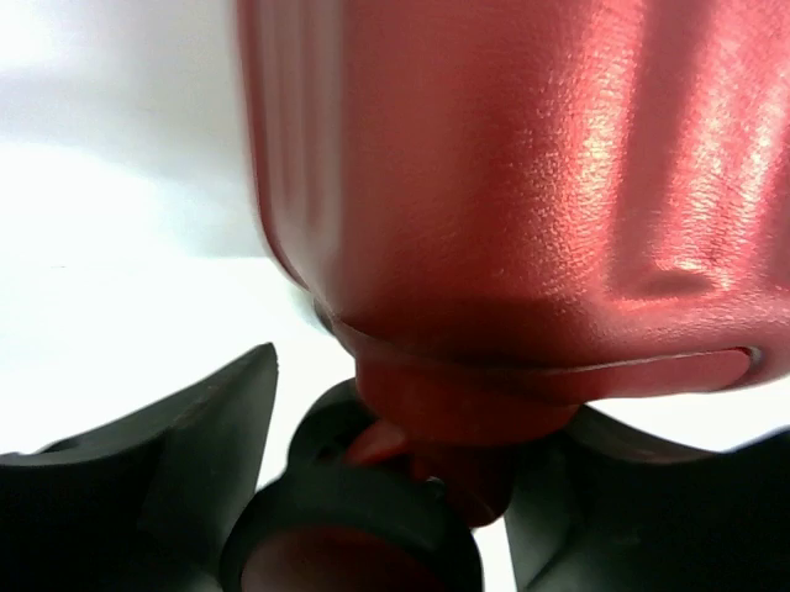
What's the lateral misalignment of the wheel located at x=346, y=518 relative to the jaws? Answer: Roughly 0.003 m to the left for the wheel located at x=346, y=518.
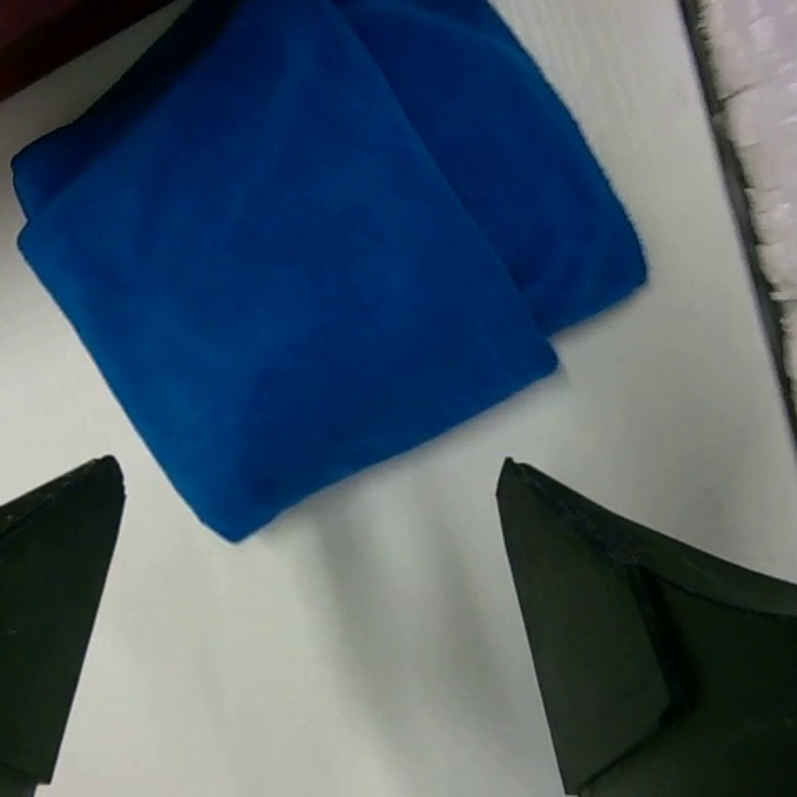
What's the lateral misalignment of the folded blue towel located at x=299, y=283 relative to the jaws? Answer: Roughly 0.005 m to the left for the folded blue towel located at x=299, y=283.
